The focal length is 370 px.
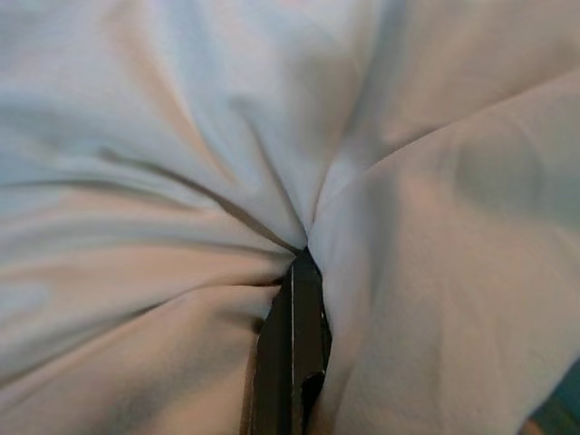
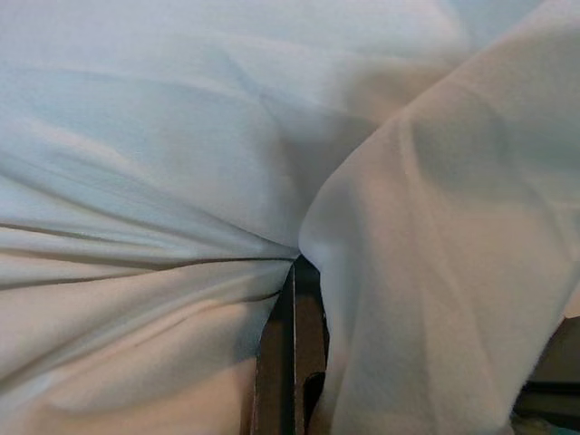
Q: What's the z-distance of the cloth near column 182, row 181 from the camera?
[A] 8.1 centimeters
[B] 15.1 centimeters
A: A
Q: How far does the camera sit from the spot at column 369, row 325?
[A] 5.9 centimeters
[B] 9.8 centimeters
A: A
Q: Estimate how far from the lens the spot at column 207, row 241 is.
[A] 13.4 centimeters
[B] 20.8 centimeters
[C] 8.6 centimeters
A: C
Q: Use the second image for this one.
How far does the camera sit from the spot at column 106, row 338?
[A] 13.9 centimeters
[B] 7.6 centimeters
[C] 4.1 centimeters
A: B
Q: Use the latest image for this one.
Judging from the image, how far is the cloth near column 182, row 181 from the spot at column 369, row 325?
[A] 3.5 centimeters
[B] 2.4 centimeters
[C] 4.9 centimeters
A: C
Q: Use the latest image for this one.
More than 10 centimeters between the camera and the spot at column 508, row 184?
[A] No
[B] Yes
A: A
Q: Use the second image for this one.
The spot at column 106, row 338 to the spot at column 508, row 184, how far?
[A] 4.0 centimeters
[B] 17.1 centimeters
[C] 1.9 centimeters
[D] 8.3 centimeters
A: D
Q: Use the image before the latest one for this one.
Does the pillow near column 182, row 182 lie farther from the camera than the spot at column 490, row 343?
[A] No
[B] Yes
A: B
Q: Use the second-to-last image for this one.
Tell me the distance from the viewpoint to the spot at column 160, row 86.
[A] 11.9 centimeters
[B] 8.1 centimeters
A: B
